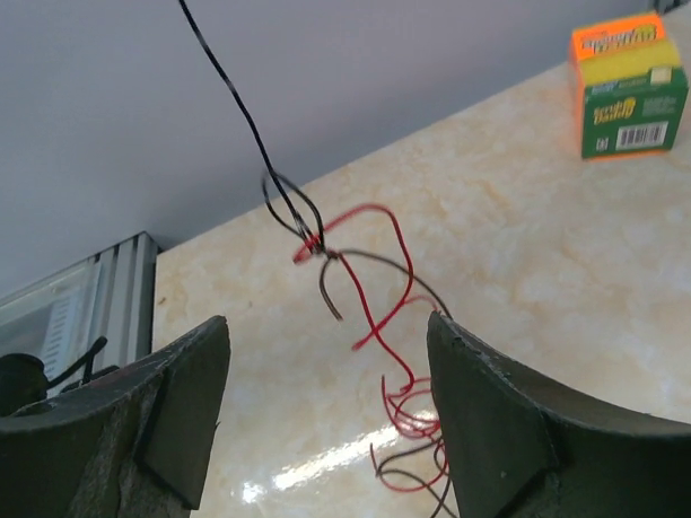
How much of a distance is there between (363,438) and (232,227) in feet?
1.030

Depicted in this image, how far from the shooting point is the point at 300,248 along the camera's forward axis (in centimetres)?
47.1

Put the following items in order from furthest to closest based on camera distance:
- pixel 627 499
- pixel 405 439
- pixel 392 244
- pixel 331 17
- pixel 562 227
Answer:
1. pixel 331 17
2. pixel 392 244
3. pixel 562 227
4. pixel 405 439
5. pixel 627 499

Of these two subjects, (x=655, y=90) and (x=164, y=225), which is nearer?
(x=655, y=90)

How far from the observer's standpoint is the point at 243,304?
449 millimetres

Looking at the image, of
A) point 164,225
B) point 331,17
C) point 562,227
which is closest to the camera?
point 562,227

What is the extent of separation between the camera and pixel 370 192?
491 millimetres

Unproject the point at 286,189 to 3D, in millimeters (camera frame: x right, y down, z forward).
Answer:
(-75, -88, 561)

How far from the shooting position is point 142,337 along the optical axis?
0.469 metres

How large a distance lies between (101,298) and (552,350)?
0.495 m

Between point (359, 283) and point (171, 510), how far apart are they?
1.078ft

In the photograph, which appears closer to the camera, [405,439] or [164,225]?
[405,439]

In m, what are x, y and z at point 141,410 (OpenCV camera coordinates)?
(-0.036, 0.027, 0.077)

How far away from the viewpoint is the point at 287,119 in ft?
1.753

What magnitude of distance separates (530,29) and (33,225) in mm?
656

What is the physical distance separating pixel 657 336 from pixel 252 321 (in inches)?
12.99

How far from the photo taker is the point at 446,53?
1.738 feet

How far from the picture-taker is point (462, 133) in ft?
1.648

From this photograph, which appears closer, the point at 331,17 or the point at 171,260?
the point at 331,17

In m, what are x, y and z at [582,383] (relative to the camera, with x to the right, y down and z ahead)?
(0.159, 0.084, 0.295)

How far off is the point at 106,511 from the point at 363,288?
34.8 centimetres

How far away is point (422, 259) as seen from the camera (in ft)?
1.339

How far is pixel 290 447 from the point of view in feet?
1.100
